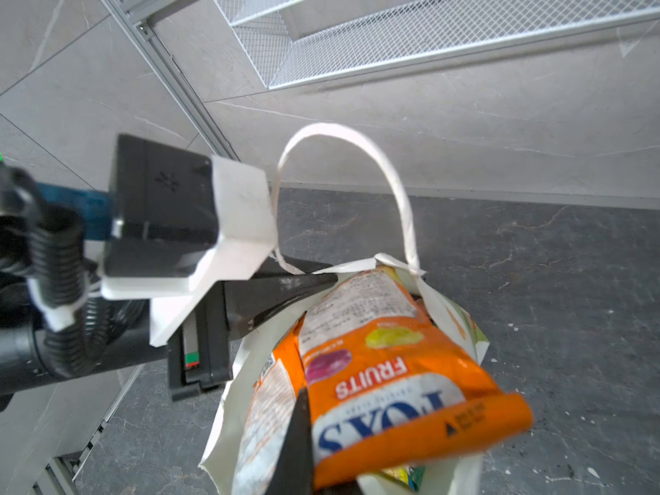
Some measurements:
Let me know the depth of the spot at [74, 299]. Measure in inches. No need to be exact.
3 inches
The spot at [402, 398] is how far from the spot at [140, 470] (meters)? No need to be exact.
0.60 meters
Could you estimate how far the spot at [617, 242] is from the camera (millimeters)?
408 millimeters
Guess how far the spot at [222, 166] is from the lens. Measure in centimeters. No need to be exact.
9 centimeters
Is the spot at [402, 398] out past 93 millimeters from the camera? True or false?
False
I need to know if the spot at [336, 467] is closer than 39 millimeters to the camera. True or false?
False
